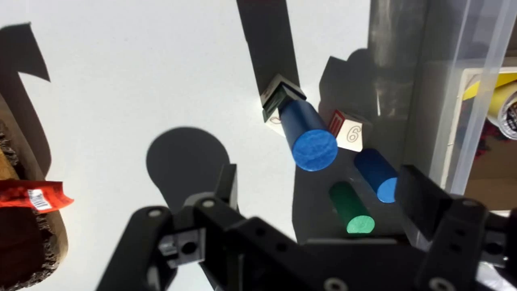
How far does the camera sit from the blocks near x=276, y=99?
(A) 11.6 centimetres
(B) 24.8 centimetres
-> B
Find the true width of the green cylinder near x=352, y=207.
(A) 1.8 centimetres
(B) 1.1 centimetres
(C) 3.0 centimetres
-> C
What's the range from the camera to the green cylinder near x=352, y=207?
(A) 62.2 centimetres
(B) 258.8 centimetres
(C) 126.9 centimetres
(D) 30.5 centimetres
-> D
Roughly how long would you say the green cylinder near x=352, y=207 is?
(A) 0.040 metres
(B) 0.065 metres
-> B
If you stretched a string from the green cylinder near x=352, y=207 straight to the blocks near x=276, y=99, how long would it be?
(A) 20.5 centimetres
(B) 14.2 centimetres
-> B
